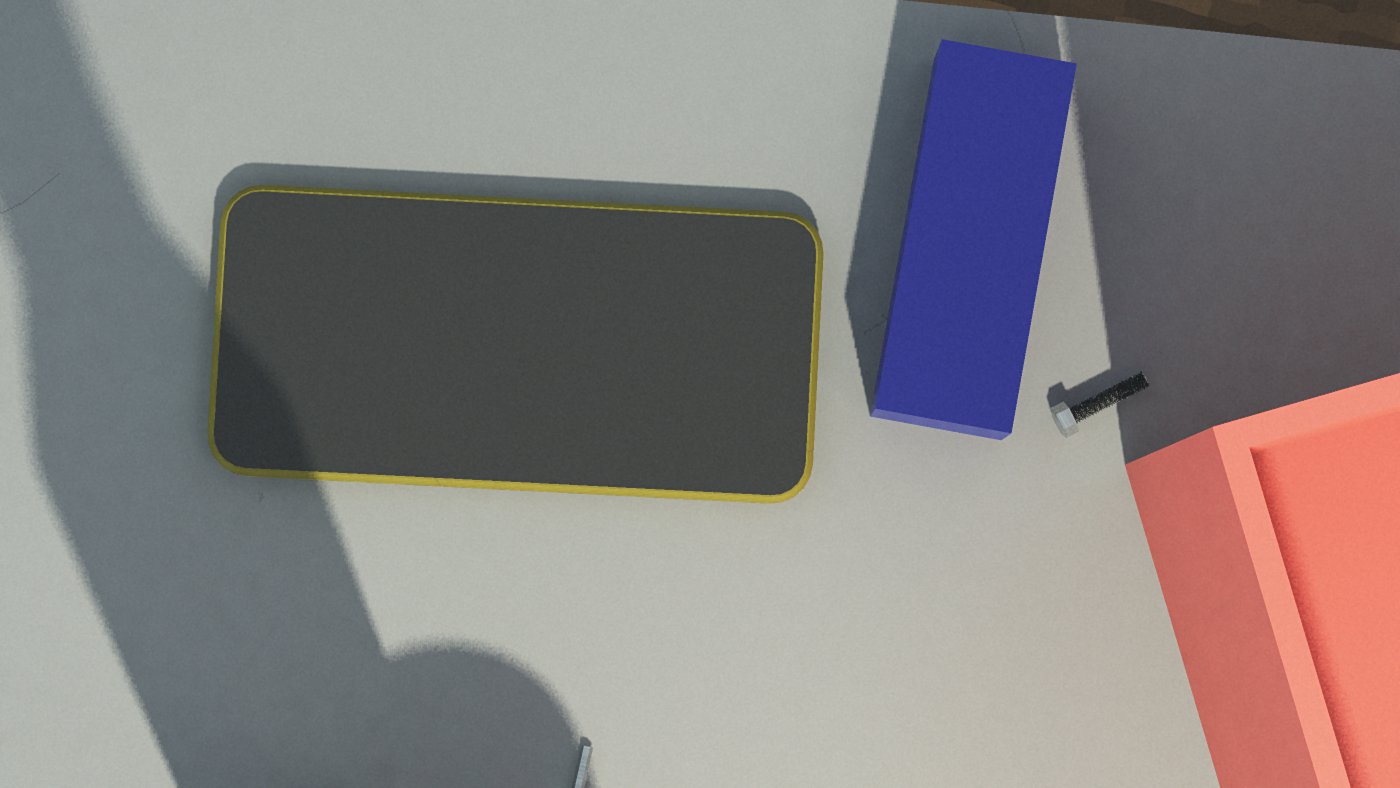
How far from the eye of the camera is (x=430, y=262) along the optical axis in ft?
3.205

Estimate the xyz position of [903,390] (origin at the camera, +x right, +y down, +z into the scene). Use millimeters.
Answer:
(53, -1, 950)

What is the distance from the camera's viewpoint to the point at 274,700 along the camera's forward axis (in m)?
0.977

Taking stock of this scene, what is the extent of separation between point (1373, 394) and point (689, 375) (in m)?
0.223

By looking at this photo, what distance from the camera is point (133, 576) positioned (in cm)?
97.9

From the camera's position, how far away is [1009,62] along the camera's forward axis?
37.64 inches

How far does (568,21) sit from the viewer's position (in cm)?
99.0

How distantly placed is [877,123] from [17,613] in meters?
0.265

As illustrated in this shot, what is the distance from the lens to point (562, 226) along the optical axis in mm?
977

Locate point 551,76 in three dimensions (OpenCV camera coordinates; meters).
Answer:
(-0.040, -0.085, 0.989)

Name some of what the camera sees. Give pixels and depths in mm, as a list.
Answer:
- bolt [1095,404]: 977 mm
- block [973,240]: 953 mm

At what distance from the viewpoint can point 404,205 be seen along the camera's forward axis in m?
0.978

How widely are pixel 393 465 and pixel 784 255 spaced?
0.118 m

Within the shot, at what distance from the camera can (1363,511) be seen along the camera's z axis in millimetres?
977

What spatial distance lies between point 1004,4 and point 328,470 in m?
0.971
